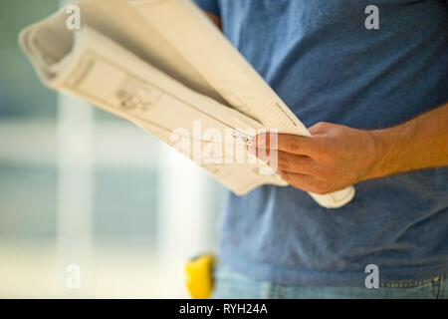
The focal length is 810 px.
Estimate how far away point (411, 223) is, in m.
1.007
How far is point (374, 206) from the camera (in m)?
1.019
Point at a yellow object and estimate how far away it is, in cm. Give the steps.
Location: (200, 276)
Opposite edges: (197, 298), (203, 254)
Size in pixels = √((203 - 197)² + (298 - 254)²) = 44 px
Physical size ≈ 6.5 cm
Depth = focal length × physical size / size in pixels = 810 × 6.5 / 44 = 119.7 cm
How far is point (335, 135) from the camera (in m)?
0.911
